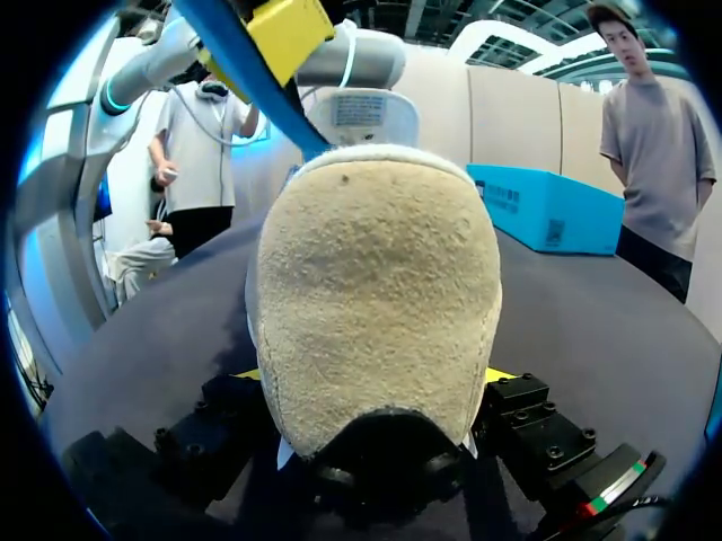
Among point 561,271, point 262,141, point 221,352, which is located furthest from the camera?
point 262,141

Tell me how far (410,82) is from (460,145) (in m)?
0.628

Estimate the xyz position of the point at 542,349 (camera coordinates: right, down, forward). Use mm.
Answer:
(130, 57, 147)

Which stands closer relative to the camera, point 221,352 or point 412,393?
point 412,393

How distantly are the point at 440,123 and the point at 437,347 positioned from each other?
1836 mm

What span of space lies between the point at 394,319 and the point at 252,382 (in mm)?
60

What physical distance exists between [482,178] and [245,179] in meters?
1.868

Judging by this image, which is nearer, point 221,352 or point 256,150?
point 221,352

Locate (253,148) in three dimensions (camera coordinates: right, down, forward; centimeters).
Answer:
(-102.5, -107.7, 157.2)

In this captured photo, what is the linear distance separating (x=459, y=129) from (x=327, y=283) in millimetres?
1943

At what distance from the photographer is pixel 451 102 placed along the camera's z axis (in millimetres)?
1367

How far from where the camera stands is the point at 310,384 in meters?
0.052

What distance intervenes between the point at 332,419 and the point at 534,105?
222.0cm

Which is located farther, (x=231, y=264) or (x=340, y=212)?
(x=231, y=264)

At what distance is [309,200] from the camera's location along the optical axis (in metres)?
0.051

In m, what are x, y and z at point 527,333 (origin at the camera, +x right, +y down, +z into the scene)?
(0.127, 0.047, 0.167)

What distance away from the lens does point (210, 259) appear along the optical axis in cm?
32.5

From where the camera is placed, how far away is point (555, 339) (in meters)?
0.154

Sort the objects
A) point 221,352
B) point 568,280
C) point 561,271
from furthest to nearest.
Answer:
point 561,271, point 568,280, point 221,352

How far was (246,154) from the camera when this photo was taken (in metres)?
1.576

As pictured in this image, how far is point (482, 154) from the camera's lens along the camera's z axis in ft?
5.175

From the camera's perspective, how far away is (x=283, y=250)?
5.3 cm

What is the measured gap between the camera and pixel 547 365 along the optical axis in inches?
5.18
